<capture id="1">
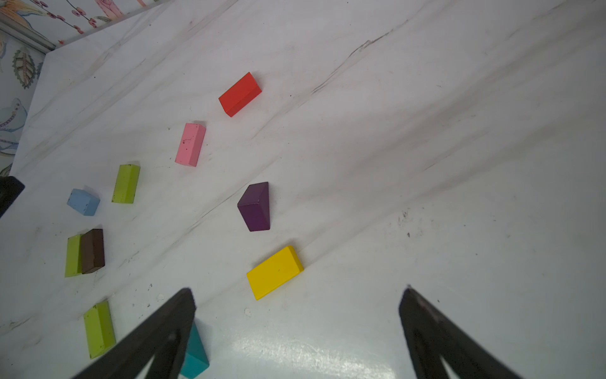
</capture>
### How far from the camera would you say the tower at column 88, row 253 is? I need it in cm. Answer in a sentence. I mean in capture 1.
That's 33.9 centimeters.

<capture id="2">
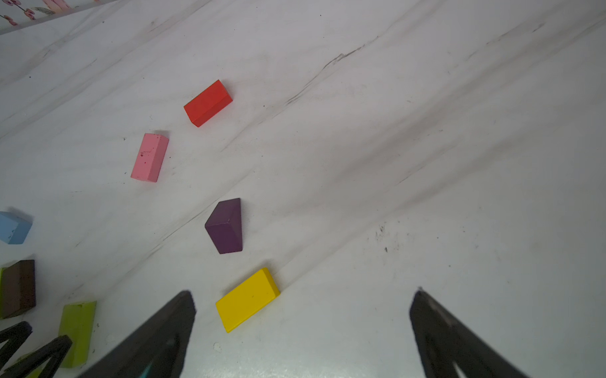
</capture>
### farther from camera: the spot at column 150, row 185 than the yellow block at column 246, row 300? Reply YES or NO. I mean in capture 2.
YES

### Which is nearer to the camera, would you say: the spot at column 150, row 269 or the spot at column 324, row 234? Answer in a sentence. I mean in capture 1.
The spot at column 324, row 234 is in front.

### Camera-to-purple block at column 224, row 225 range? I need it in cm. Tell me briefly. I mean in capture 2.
Maybe 23.7 centimeters.

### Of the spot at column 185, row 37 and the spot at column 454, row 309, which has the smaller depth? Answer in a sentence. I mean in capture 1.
The spot at column 454, row 309 is closest.

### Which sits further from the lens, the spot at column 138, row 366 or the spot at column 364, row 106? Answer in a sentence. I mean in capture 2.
The spot at column 364, row 106 is the farther one.

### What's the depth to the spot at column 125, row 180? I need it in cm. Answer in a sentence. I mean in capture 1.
It's 34.7 centimeters away.

